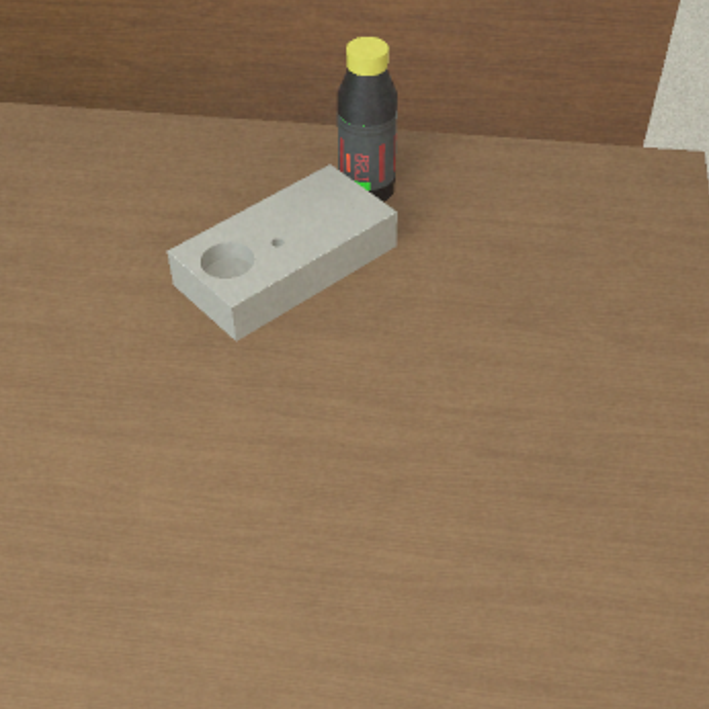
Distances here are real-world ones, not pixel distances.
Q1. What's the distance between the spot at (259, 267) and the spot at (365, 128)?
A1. around 0.140 m

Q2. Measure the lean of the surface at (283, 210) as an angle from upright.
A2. around 90°

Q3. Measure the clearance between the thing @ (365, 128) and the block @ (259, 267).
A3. around 0.008 m

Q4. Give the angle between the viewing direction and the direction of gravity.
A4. around 44°

